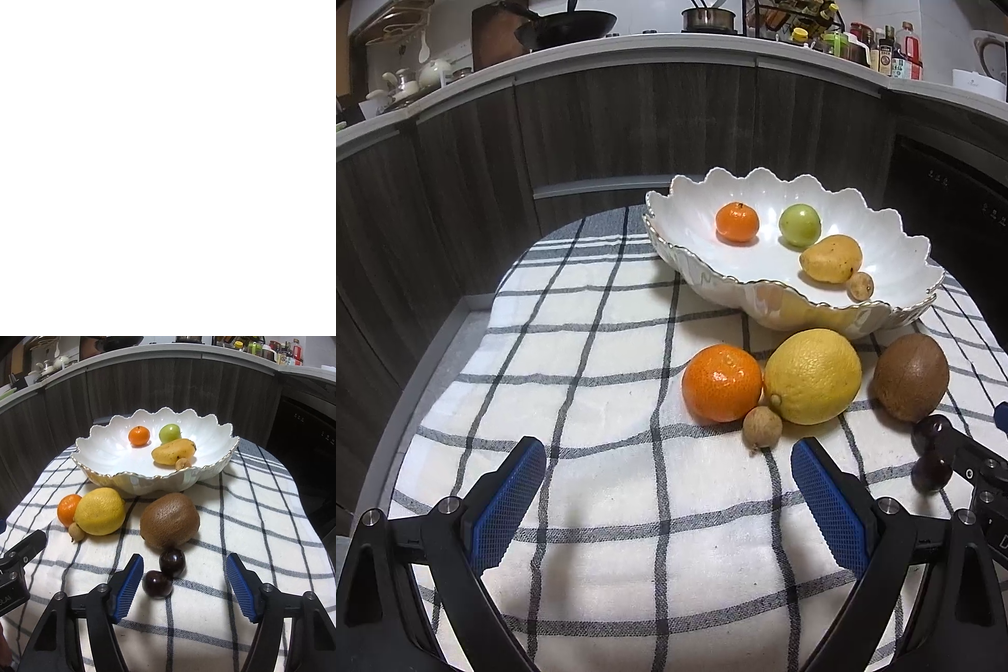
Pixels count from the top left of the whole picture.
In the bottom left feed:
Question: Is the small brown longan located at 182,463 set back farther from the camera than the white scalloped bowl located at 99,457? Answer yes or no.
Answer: No.

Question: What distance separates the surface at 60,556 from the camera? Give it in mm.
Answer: I'd estimate 162 millimetres.

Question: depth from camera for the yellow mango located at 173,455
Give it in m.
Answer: Its depth is about 0.248 metres.

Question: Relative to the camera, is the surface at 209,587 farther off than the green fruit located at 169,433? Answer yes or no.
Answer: No.

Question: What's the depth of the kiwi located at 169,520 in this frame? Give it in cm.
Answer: 14.7 centimetres from the camera.

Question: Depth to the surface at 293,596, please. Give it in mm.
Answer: Maybe 54 millimetres.

